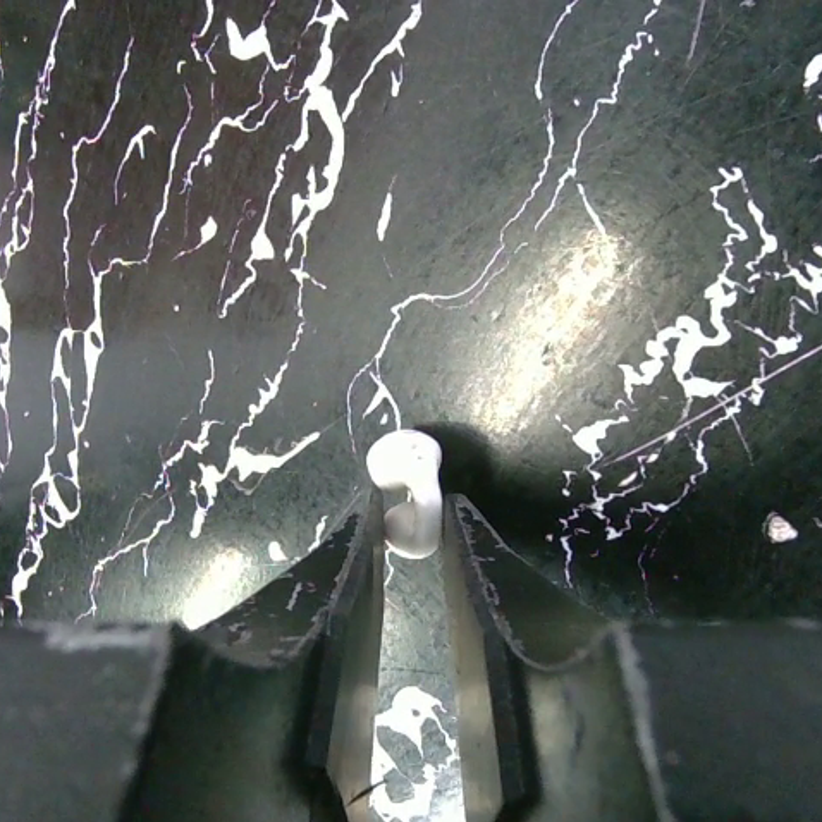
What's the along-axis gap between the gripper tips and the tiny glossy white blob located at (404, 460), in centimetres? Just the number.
0.7
